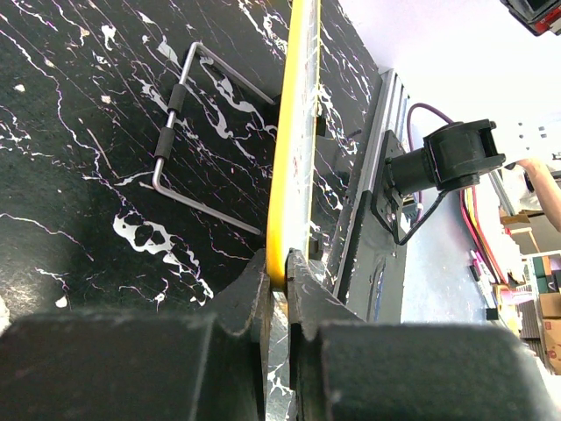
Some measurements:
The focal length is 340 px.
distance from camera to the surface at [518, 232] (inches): 149.8
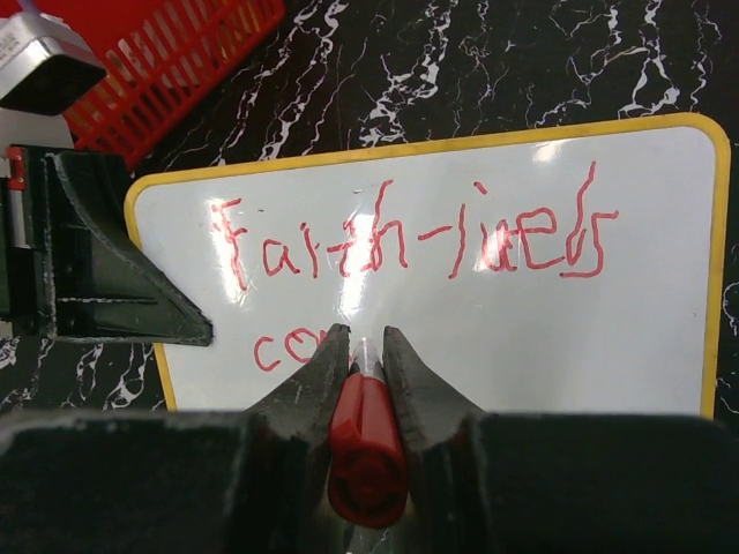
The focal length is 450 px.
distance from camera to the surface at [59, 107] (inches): 9.6
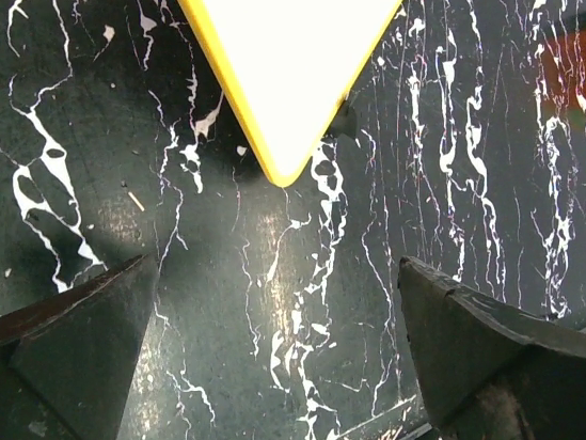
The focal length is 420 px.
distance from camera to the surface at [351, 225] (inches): 11.4
